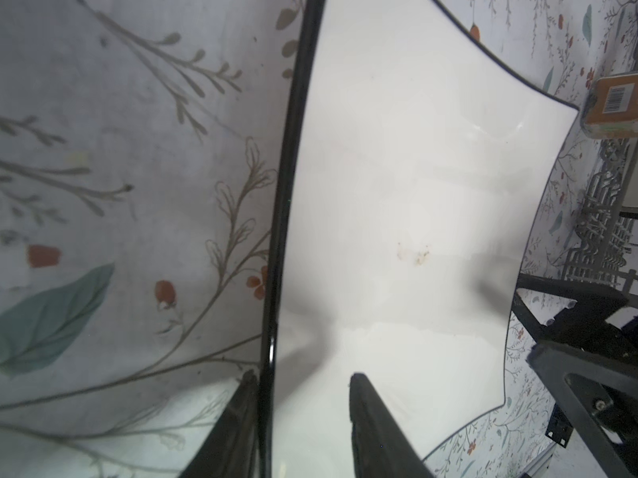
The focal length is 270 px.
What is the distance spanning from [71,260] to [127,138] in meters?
0.034

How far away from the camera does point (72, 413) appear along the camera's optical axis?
0.247 feet

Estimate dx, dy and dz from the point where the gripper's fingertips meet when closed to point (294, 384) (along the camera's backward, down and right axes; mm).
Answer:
(-22, 9, -6)

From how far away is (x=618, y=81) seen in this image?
0.244 meters

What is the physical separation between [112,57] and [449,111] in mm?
127

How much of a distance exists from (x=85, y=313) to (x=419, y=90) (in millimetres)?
132

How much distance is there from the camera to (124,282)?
0.076m

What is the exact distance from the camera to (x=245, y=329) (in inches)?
4.02

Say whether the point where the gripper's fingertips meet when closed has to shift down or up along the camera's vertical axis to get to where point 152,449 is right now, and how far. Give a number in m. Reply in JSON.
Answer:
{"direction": "down", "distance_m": 0.019}

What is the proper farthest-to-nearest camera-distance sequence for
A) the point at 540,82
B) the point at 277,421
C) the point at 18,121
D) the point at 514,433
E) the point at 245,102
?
the point at 514,433
the point at 540,82
the point at 277,421
the point at 245,102
the point at 18,121

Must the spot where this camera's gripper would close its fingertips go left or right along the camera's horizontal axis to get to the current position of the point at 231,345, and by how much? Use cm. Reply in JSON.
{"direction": "left", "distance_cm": 2.9}

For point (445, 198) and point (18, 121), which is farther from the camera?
point (445, 198)

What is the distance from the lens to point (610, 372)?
0.439 feet

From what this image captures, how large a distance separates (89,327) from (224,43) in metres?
0.086

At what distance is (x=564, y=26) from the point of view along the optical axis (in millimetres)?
199

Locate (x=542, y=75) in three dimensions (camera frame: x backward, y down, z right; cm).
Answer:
(-19.6, -10.9, 15.8)

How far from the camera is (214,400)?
10.1cm

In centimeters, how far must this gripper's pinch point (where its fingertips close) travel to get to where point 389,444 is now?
3.6

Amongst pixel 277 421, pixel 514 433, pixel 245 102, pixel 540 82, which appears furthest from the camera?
pixel 514 433

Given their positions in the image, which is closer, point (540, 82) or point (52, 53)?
point (52, 53)

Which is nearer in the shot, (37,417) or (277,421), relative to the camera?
(37,417)

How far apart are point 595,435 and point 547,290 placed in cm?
9.3

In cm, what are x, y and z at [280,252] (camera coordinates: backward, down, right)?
(-10.0, 0.5, -1.5)

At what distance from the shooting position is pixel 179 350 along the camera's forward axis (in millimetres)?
89

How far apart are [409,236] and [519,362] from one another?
1.022 feet

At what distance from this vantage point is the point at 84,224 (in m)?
0.068

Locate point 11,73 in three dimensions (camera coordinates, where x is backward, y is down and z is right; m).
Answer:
(-0.055, -0.034, -0.067)
